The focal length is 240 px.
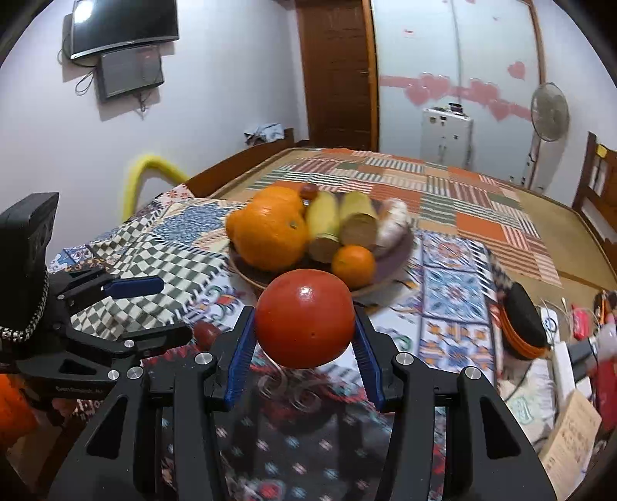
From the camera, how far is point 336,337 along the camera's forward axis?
0.324 feet

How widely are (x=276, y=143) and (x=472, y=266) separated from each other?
125.9cm

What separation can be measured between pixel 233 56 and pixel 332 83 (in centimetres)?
122.8

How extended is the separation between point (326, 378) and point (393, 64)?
2173mm

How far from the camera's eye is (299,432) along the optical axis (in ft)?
0.388

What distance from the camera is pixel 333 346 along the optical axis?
0.099 meters

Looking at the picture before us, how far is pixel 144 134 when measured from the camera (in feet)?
3.361

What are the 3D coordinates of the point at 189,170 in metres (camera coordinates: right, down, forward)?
(-0.765, -0.587, 1.432)

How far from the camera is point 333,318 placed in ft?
0.326

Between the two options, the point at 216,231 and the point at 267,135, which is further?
the point at 267,135

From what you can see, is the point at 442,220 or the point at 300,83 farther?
the point at 300,83

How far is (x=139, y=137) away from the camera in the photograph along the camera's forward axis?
1.006m

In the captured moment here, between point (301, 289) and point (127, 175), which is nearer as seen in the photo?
point (301, 289)

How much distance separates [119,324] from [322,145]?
2.946 meters

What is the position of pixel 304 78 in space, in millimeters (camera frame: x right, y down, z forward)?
(37, -2089, 2234)

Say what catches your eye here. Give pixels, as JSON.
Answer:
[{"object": "flat television", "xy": [123, 25]}]

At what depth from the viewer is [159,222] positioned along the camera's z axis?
364mm

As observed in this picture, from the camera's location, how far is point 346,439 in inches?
4.44
